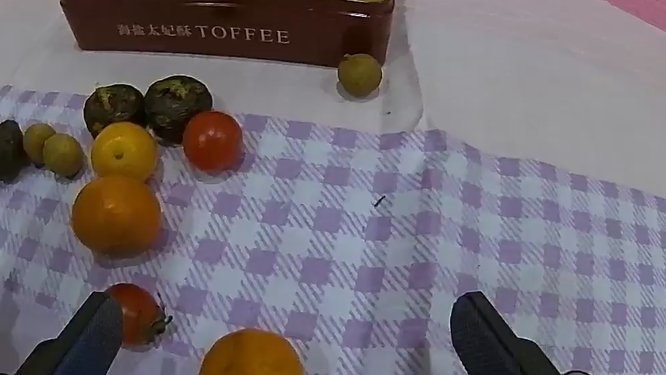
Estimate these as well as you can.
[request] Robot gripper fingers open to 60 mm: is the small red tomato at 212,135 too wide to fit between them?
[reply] No
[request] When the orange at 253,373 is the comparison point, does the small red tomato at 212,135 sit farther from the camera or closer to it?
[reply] Farther
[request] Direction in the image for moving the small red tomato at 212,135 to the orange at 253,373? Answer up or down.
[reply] Down
